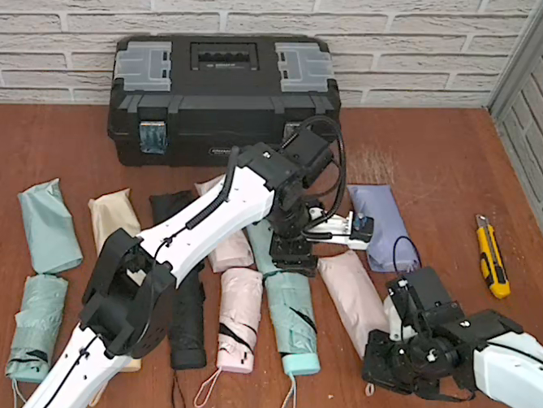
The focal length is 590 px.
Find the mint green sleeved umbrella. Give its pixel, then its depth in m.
(291, 319), 0.903 m
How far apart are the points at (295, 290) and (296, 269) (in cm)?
6.9
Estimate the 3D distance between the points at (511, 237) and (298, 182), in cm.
53.9
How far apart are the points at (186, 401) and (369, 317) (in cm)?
30.5
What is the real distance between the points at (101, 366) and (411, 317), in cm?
37.5
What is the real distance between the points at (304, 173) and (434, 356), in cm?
27.2
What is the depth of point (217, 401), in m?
0.858
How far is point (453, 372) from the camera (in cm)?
63.8
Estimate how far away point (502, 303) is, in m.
0.959
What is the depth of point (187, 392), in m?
0.864
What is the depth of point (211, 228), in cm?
66.9
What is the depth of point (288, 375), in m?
0.867
